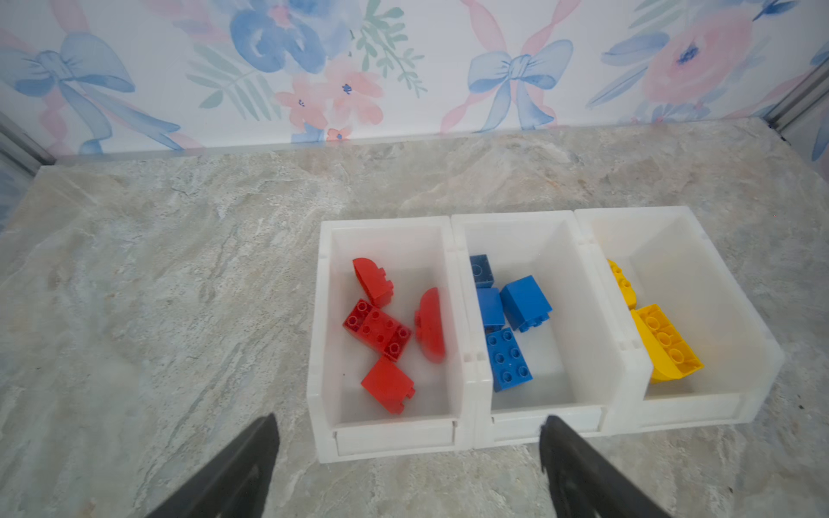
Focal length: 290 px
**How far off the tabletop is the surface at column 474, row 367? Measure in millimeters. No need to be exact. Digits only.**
80

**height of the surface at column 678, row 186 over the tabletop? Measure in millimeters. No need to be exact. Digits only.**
0

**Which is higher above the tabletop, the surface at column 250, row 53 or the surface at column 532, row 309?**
surface at column 250, row 53

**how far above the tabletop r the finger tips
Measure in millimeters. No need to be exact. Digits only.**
190

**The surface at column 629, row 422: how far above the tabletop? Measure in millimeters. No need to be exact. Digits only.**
39

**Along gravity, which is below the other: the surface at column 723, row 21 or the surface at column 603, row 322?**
surface at column 603, row 322

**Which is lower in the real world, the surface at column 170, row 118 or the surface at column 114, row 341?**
surface at column 114, row 341

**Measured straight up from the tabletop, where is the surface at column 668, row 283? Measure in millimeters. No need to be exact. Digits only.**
37

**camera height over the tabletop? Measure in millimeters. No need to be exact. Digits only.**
297

